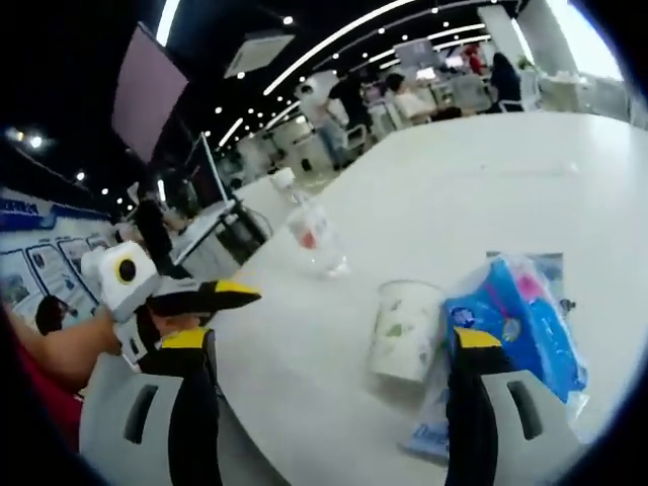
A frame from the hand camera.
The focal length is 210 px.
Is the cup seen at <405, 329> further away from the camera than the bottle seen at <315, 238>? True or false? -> False.
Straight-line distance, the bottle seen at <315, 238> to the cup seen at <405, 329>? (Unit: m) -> Close to 0.18 meters.
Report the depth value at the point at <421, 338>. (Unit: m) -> Approximately 0.14 meters.
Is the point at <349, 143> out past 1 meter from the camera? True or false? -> True.
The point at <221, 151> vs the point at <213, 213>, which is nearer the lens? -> Pretty sure it's the point at <213, 213>.
